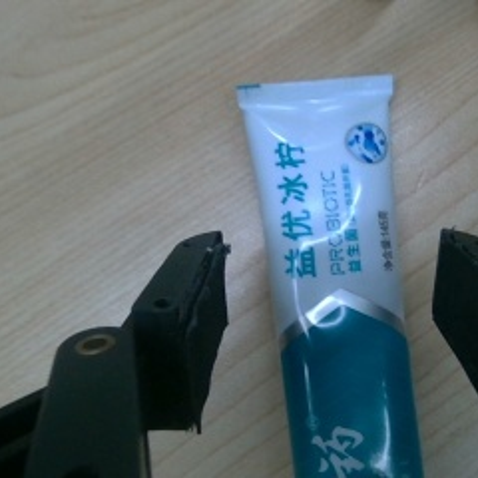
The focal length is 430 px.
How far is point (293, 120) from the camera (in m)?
0.125
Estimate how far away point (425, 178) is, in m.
0.132
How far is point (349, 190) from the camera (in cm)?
11.9
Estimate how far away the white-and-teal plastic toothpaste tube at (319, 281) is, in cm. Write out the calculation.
True size ≈ 3.4 cm
Opposite edges: (271, 285), (396, 276)
Apparent size = √((396 - 271)² + (285 - 276)²) = 125 px
Distance = focal length · true size / apparent size = 430 · 3.4 / 125 = 11.7 cm
